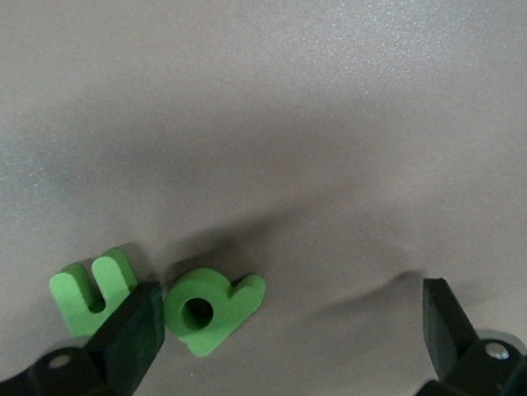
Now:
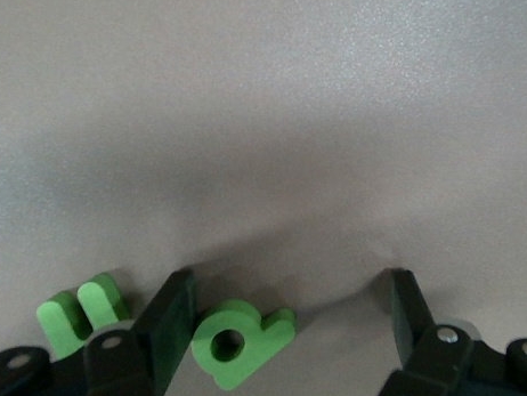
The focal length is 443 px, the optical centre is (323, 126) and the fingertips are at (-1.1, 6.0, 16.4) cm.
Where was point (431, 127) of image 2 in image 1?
[430, 103]
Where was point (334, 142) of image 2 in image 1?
[331, 123]
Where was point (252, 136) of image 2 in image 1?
[245, 119]
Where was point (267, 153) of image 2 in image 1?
[262, 135]
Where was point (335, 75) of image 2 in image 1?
[329, 55]
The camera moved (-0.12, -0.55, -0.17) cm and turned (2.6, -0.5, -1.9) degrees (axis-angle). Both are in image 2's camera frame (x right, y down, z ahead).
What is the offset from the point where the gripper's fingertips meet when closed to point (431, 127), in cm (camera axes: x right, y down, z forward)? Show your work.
Match in image 1: (430, 103)
Lens distortion: small
Corrected for the turn = (430, 103) rotated by (-2.6, 0.5, 1.9) degrees = (434, 127)
Parallax in x = 434 - 431 = 3 px, too small to triangulate
Depth ~ 15.0 cm
Right of the camera = (x - centre x) * depth / focal length = (431 - 323) * 15.0 / 443 = 3.7 cm
Down from the camera = (y - centre y) * depth / focal length = (127 - 126) * 15.0 / 443 = 0.0 cm
Offset = (right, down, depth) - fingertips = (3.7, 0.0, 15.0) - (-1.1, 6.0, 16.4) = (4.8, -6.0, -1.4) cm
Would the fingertips close on that exact spot? no
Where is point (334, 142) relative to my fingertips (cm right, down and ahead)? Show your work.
Match in image 1: (331, 123)
Lens distortion: small
Corrected for the turn = (331, 123) rotated by (-2.6, 0.5, 1.9) degrees = (335, 143)
Parallax in x = 335 - 334 = 1 px, too small to triangulate
Depth ~ 14.9 cm
Right of the camera = (x - centre x) * depth / focal length = (334 - 323) * 14.9 / 443 = 0.4 cm
Down from the camera = (y - centre y) * depth / focal length = (142 - 126) * 14.9 / 443 = 0.5 cm
Offset = (right, down, depth) - fingertips = (0.4, 0.5, 14.9) - (-1.1, 6.0, 16.4) = (1.5, -5.5, -1.5) cm
Would the fingertips close on that exact spot? no
